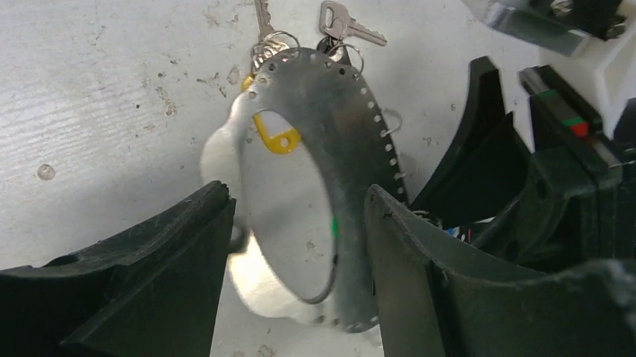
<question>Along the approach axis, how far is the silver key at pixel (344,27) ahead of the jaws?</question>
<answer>5.4 inches more.</answer>
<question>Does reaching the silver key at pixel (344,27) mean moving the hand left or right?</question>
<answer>I'd say right.</answer>
